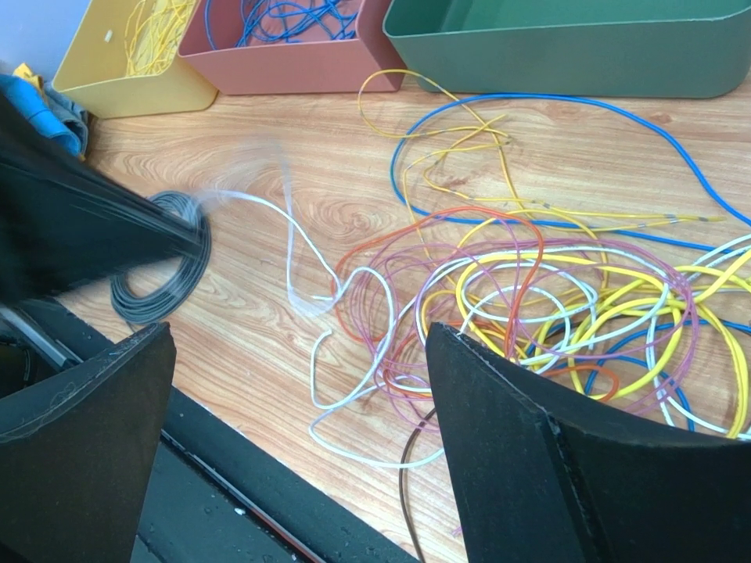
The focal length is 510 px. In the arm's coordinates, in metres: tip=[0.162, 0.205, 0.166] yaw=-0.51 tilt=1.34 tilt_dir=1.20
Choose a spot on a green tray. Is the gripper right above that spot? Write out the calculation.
Green tray: pixel (576, 48)
Going straight down, the gripper lands at: (458, 411)
Gap right in the picture ≈ 0.097 m
Gap up in the picture ≈ 0.163 m
Picture right, in the arm's axes = (cos(yaw), sin(yaw)) = (cos(-0.51), sin(-0.51)) = (0.873, -0.488)
Picture up, in the arm's axes = (-sin(yaw), cos(yaw)) = (0.488, 0.873)
Move = gap right * picture right + gap up * picture up = 0.097 * (0.873, -0.488) + 0.163 * (0.488, 0.873) = (0.164, 0.095) m
Goal = tip + move = (0.162, 0.205) + (0.164, 0.095) = (0.326, 0.300) m
Length of the move = sqrt(0.164^2 + 0.095^2) = 0.190 m
Lined up (within 0.02 m)? 0.190 >= 0.02, so no
